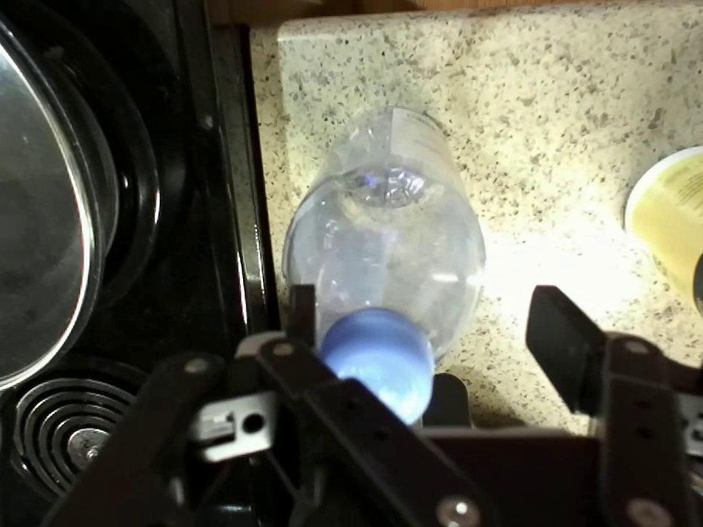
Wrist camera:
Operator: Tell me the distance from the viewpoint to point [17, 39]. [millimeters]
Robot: Its depth is about 239 millimeters.
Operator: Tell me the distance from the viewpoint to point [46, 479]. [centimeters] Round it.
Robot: That's 44 centimeters.
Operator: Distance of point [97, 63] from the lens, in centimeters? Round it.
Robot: I'd say 31 centimeters.
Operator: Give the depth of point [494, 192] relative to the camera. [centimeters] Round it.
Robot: Roughly 37 centimeters from the viewpoint.
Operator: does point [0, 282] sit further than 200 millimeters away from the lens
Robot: yep
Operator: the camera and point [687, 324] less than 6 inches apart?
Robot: nope
